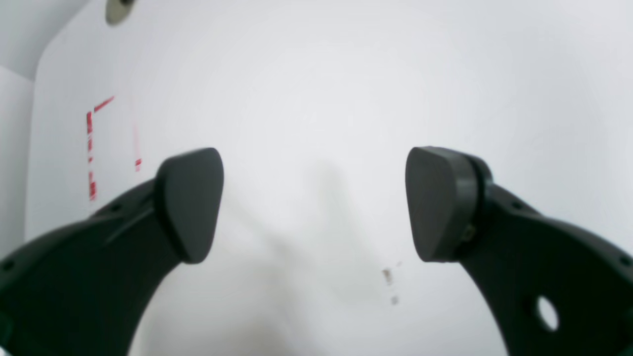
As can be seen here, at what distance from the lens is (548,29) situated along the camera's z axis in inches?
6.64

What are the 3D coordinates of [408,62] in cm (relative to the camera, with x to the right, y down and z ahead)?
(6.5, -8.9, 20.0)

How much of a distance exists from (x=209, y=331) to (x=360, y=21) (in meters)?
0.285

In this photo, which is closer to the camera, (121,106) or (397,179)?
(397,179)

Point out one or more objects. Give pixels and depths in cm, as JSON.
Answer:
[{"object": "red markings", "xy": [90, 124], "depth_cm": 36.8}]

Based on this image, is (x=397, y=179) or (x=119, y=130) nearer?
(x=397, y=179)

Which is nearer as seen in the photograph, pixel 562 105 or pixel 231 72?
pixel 562 105

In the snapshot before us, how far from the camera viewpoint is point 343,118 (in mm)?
213

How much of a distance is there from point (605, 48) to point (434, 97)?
3.84 inches

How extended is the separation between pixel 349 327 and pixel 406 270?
0.177ft

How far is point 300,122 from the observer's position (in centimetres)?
22.7

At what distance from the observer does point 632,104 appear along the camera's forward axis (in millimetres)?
147

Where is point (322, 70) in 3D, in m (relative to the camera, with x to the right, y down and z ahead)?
(0.000, -0.094, 0.230)

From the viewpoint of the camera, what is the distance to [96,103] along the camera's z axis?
375mm

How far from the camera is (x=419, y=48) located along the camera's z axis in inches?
7.83

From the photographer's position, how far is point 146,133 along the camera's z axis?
12.23 inches

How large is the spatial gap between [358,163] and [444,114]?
0.068m

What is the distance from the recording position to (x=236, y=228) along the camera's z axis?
23.1 cm
